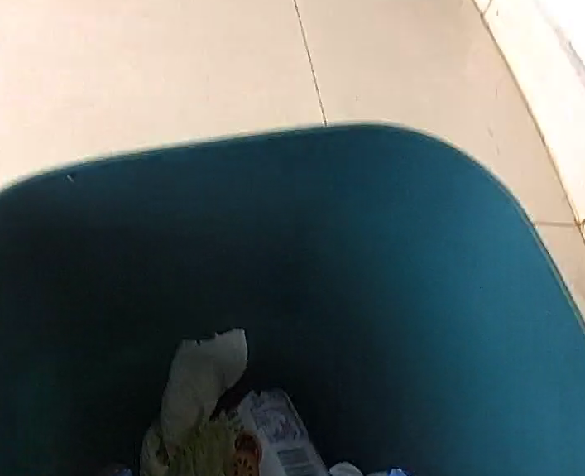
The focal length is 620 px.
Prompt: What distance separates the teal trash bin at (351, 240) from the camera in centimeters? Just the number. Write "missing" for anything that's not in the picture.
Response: 28.6

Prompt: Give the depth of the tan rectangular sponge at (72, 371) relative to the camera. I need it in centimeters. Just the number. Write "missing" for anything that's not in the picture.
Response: missing

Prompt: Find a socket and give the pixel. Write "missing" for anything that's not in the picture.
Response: missing

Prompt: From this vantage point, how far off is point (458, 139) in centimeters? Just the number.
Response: 67.4

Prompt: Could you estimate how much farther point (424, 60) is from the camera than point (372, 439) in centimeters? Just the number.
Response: 37.8

